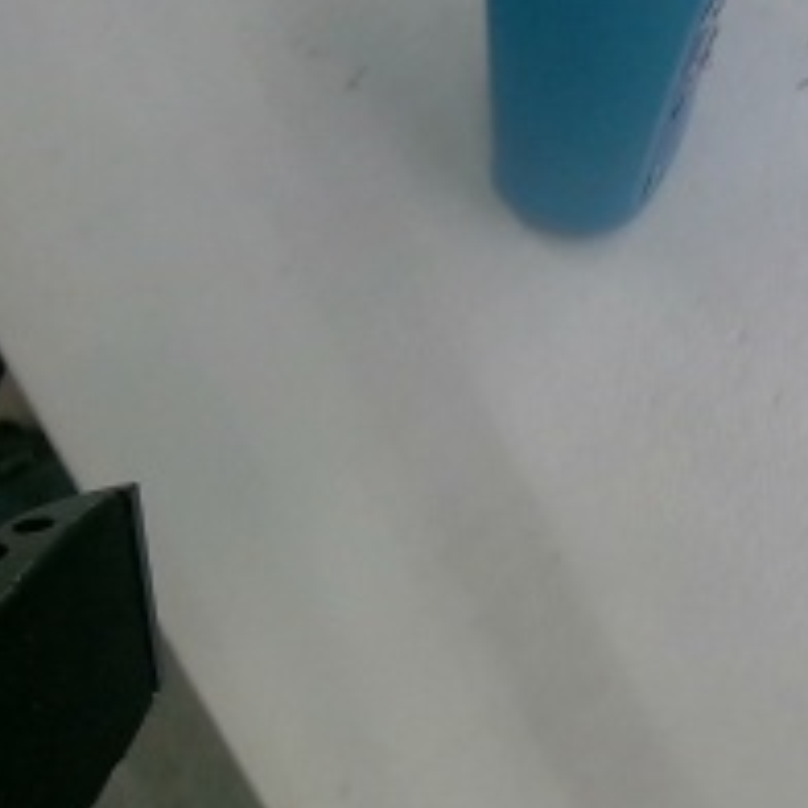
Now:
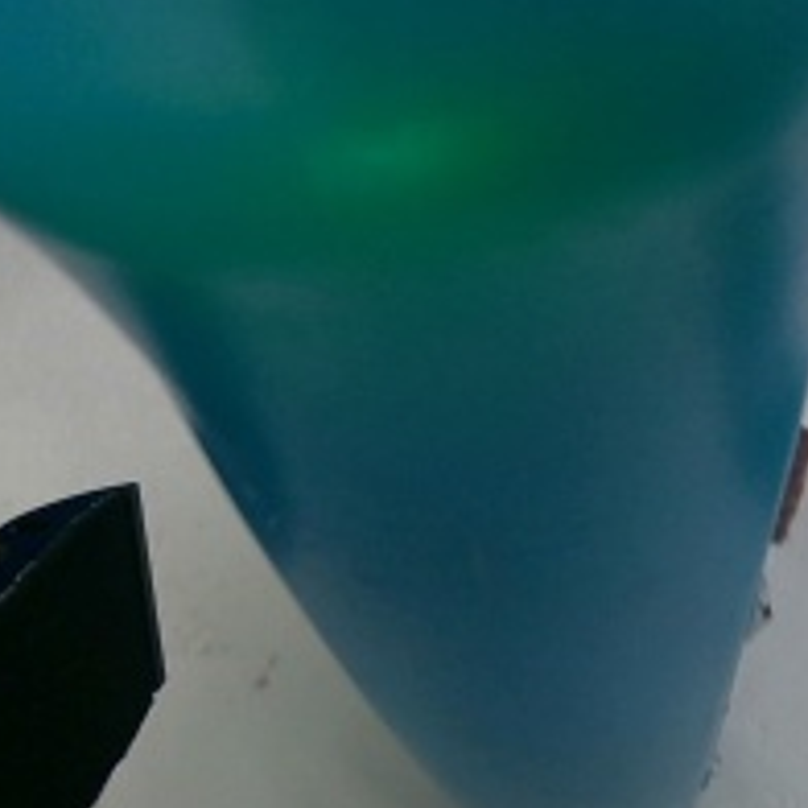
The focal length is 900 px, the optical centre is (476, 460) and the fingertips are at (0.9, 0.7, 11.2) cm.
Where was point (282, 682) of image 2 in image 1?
[367, 87]
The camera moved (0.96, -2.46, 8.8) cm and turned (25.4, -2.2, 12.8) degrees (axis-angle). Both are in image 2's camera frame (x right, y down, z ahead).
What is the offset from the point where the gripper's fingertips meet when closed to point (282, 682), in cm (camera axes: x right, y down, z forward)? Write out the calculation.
Same point in image 1: (367, 87)
Lens distortion: small
Corrected for the turn = (367, 87) rotated by (-25.4, 2.2, -12.8) degrees = (378, 530)
Parallax in y = 530 - 682 = -152 px
Pixels from centre = 530 - 460 = 70 px
Depth = (focal length * move down - pixels from centre * move ahead) / parallax = (900 * (-2.46) - 70 * 8.8) / (-152) = (-2214 - 616) / (-152) = -2830 / (-152) = 18.6 cm
Right of the camera = (x - centre x) * depth / focal length = (282 - 476) * 18.6 / 900 = -4.0 cm
Down from the camera = (y - centre y) * depth / focal length = (682 - 460) * 18.6 / 900 = 4.6 cm
Offset = (right, down, depth) - fingertips = (-4.0, 4.6, 18.6) - (0.9, 0.7, 11.2) = (-4.9, 3.9, 7.4) cm
Would the fingertips close on that exact spot? no
